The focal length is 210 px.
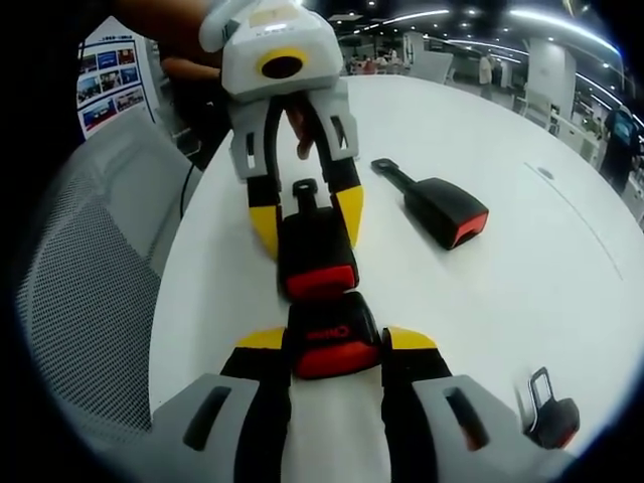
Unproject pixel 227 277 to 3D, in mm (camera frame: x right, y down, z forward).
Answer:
(-88, 34, 171)

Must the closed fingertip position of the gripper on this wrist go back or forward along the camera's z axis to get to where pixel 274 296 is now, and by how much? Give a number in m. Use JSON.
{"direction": "forward", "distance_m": 0.028}

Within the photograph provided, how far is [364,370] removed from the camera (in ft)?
0.359

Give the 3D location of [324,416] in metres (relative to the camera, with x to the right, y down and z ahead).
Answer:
(-0.002, 0.103, 0.092)

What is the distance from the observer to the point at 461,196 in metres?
0.162

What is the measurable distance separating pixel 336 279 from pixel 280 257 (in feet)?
0.148

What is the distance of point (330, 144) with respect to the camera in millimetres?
153

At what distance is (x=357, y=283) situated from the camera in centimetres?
14.2

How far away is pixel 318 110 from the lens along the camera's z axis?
14.1cm

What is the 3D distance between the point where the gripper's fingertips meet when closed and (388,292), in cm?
5.0

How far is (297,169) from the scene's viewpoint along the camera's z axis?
0.287 meters

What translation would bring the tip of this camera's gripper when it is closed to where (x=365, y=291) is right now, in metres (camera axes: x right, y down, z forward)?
(0.023, -0.024, 0.023)

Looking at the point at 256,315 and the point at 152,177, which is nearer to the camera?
the point at 256,315

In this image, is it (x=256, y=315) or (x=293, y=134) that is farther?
(x=293, y=134)

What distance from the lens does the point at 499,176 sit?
0.774 feet

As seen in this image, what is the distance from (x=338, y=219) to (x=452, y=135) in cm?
36.5

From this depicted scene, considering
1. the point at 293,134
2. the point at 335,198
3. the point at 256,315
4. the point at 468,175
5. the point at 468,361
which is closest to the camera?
the point at 468,361

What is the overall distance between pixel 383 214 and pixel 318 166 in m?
0.132

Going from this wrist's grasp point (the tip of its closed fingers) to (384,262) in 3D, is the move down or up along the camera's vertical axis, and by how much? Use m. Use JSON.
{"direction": "up", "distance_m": 0.043}

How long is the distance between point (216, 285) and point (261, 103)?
0.506 feet

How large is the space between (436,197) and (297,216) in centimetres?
12.2

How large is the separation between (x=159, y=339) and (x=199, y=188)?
0.253 m

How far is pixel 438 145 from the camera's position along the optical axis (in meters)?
0.312

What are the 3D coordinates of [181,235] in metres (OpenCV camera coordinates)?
(-0.184, -0.003, 0.221)

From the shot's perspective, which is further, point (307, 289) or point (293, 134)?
point (293, 134)

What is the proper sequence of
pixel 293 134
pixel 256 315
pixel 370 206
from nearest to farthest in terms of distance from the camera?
1. pixel 256 315
2. pixel 370 206
3. pixel 293 134

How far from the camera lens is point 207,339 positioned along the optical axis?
130 millimetres
